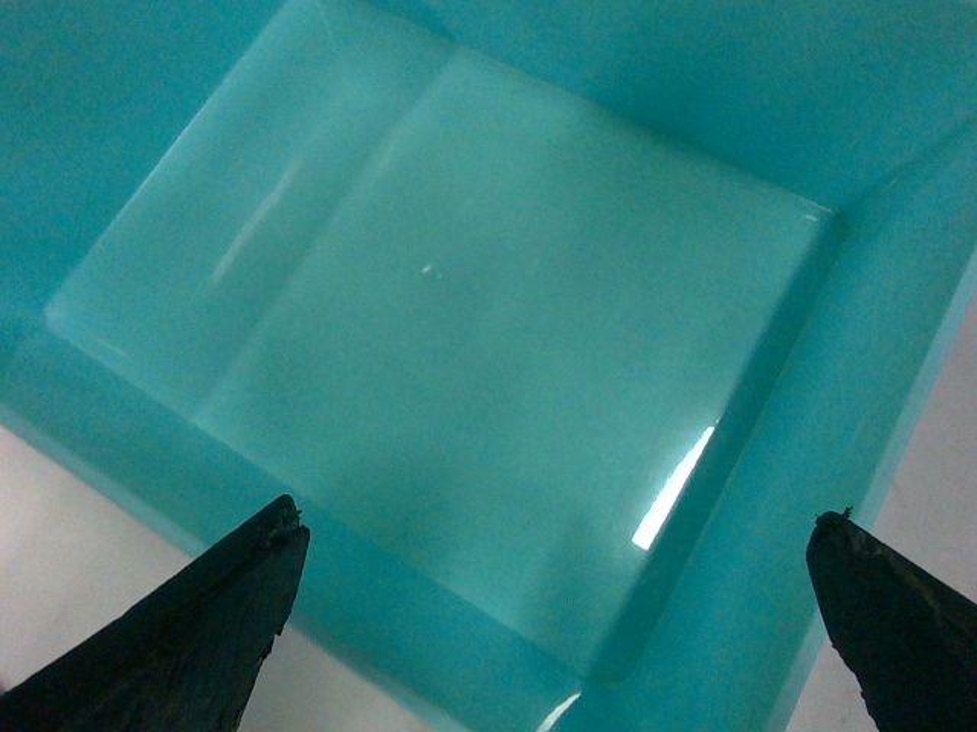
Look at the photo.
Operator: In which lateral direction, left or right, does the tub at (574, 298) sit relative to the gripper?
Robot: Going by the photo, right.
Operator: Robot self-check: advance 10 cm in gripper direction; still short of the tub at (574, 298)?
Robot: Yes
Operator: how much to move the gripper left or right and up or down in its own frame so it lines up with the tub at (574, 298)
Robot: Move the gripper 1.9 cm right and 3.0 cm down.
